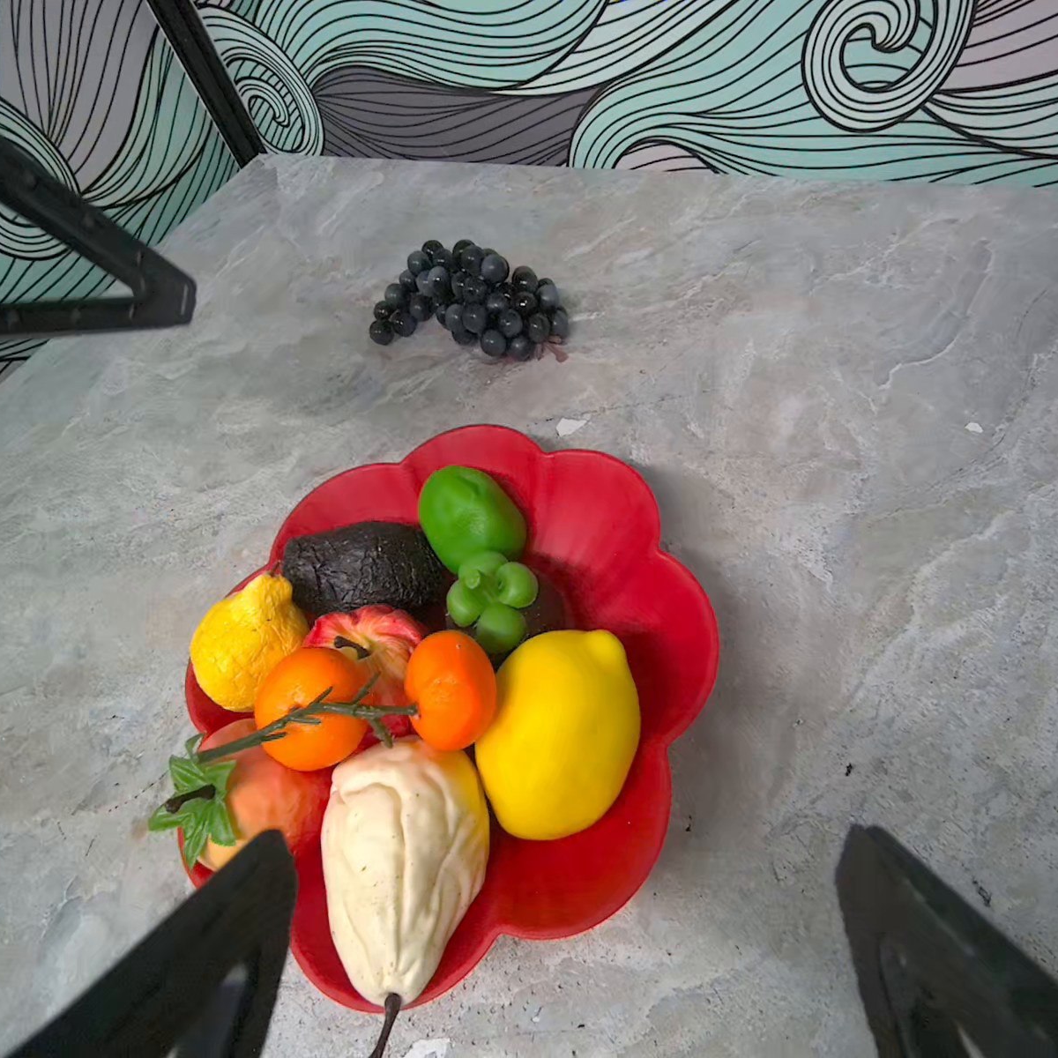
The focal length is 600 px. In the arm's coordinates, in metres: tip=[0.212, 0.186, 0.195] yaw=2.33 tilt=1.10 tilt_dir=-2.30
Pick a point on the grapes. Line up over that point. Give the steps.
Grapes: pixel (473, 298)
Going straight down, the gripper lands at: (632, 936)
Error right in the image: about -0.083 m
Error up in the image: about 0.356 m
Image right, in the arm's axes = (cos(yaw), sin(yaw)) = (cos(2.33), sin(2.33)) = (-0.688, 0.725)
Image up, in the arm's axes = (-sin(yaw), cos(yaw)) = (-0.725, -0.688)
Move = error right * image right + error up * image up = -0.083 * (-0.688, 0.725) + 0.356 * (-0.725, -0.688) = (-0.201, -0.305) m
New position = tip + move = (0.212, 0.186) + (-0.201, -0.305) = (0.011, -0.119) m
Distance to move = sqrt((-0.201)^2 + (-0.305)^2) = 0.365 m
Lined up before moving (within 0.02 m)? 0.365 >= 0.02, so no
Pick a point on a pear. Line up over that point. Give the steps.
Pear: pixel (405, 860)
Going straight down, the gripper lands at: (632, 936)
Error right in the image: about -0.074 m
Error up in the image: about 0.018 m
Image right, in the arm's axes = (cos(yaw), sin(yaw)) = (cos(2.33), sin(2.33)) = (-0.688, 0.725)
Image up, in the arm's axes = (-sin(yaw), cos(yaw)) = (-0.725, -0.688)
Move = error right * image right + error up * image up = -0.074 * (-0.688, 0.725) + 0.018 * (-0.725, -0.688) = (0.038, -0.066) m
New position = tip + move = (0.212, 0.186) + (0.038, -0.066) = (0.250, 0.120) m
Distance to move = sqrt(0.038^2 + (-0.066)^2) = 0.076 m
Lined up before moving (within 0.02 m)? 0.076 >= 0.02, so no
